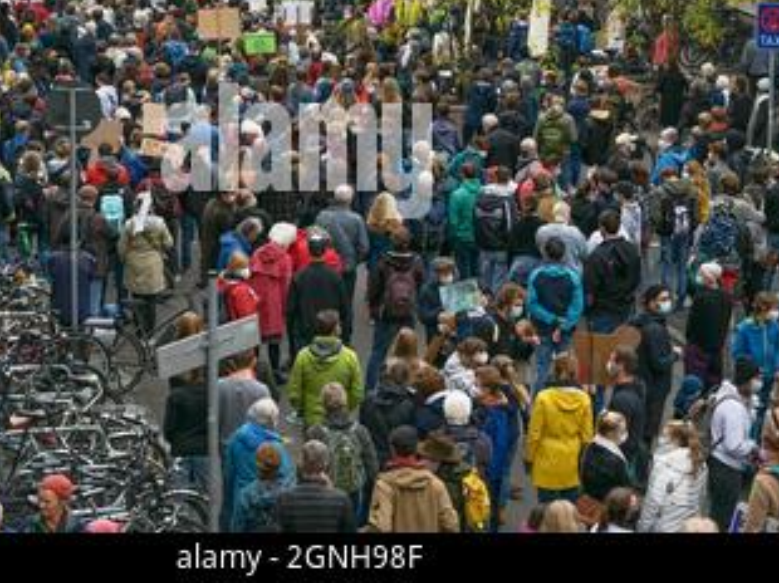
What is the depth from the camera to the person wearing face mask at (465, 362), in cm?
1891.4
